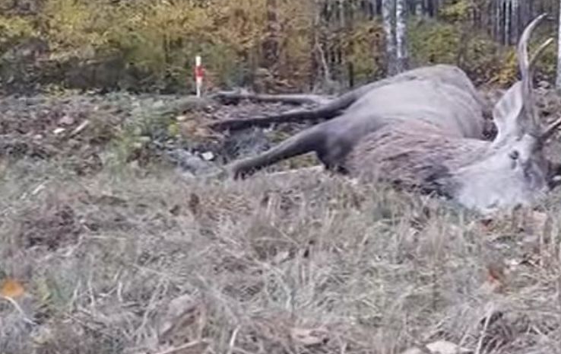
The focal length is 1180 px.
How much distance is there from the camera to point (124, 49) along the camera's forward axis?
2374 cm

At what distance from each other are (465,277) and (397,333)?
2.56 feet

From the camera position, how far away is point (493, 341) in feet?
9.78

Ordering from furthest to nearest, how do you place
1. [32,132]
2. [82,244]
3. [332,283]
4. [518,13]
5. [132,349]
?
[518,13] > [32,132] > [82,244] > [332,283] > [132,349]

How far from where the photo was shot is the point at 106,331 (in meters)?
3.00

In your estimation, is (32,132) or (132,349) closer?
(132,349)

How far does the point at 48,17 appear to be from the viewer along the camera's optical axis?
2196cm

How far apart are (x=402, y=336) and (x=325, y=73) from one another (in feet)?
81.0

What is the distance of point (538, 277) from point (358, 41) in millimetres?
27929

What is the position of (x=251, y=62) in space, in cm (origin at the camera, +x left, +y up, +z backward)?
(68, 265, -2733)

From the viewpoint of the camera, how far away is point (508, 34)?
34627mm

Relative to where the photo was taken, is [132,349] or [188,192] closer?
[132,349]

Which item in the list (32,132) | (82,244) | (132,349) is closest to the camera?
(132,349)

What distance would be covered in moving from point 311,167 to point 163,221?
8.05 feet

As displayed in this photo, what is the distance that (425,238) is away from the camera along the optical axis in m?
4.25

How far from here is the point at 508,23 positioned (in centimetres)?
3487

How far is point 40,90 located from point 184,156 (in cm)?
1345

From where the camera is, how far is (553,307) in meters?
3.22

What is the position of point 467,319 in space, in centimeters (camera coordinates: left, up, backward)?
(-49, -37, -310)

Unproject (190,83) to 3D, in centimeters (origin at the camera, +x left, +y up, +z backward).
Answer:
(184, 191, -2424)

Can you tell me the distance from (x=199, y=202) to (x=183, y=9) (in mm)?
20103

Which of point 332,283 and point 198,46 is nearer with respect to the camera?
point 332,283

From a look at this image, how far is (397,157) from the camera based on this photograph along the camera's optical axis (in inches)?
241
